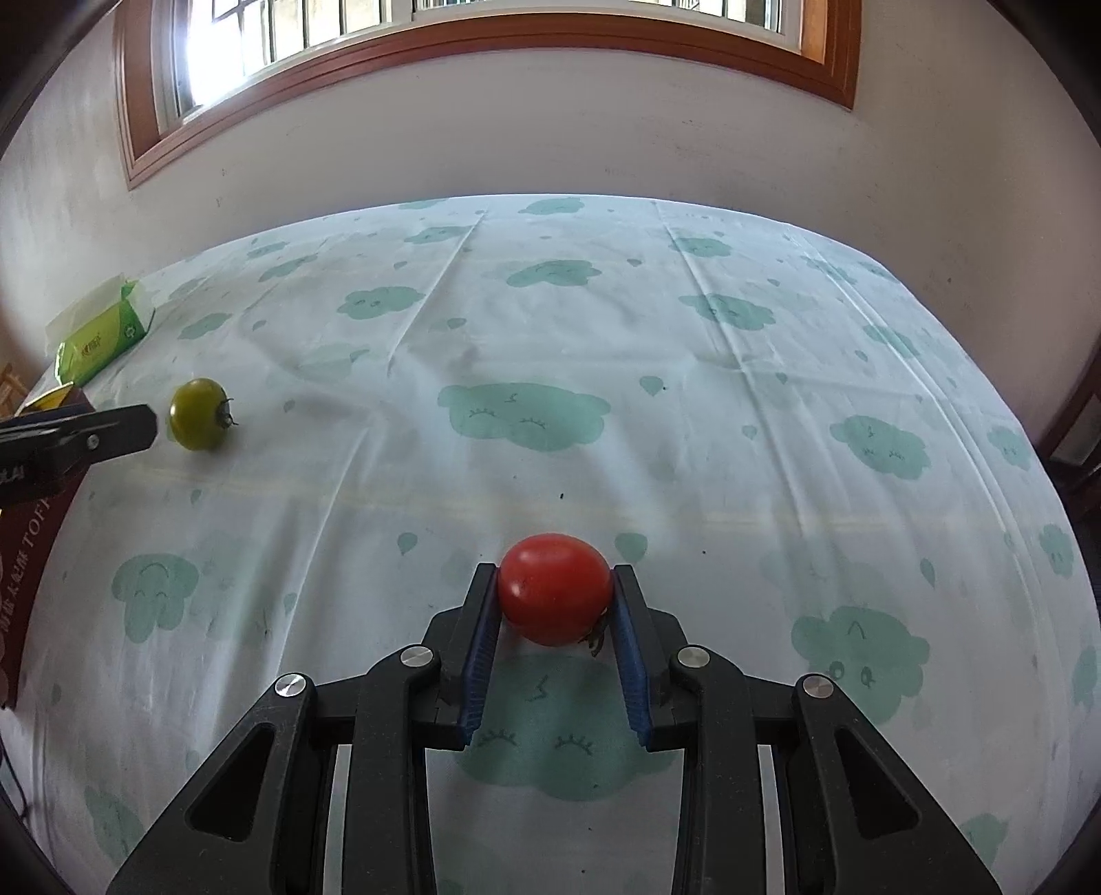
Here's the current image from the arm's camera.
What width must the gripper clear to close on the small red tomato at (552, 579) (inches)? 1.1 inches.
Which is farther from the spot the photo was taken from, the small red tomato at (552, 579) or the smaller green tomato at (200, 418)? The smaller green tomato.
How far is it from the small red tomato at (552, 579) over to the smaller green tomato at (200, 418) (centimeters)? 18.3 centimeters.
